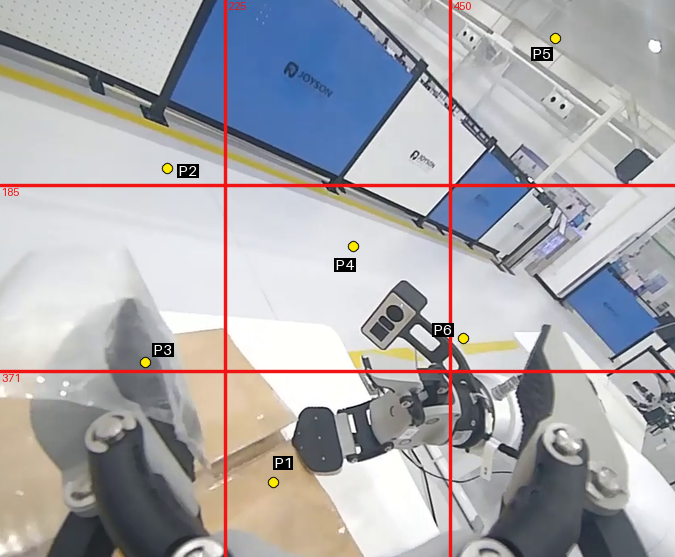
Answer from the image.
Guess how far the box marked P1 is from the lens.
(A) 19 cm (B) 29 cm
(B)
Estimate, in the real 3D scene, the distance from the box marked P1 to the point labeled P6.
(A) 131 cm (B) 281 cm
(B)
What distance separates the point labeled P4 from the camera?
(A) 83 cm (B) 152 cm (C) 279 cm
(C)
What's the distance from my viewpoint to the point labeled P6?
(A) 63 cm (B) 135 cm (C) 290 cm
(C)
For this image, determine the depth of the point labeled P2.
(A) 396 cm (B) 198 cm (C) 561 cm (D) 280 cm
(B)
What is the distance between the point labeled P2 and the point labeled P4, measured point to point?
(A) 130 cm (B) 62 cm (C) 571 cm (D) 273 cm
(A)
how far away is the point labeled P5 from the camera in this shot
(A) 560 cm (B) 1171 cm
(A)
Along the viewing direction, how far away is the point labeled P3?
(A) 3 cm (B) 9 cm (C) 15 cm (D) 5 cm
(B)
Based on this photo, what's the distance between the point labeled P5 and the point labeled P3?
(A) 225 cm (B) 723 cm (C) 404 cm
(B)
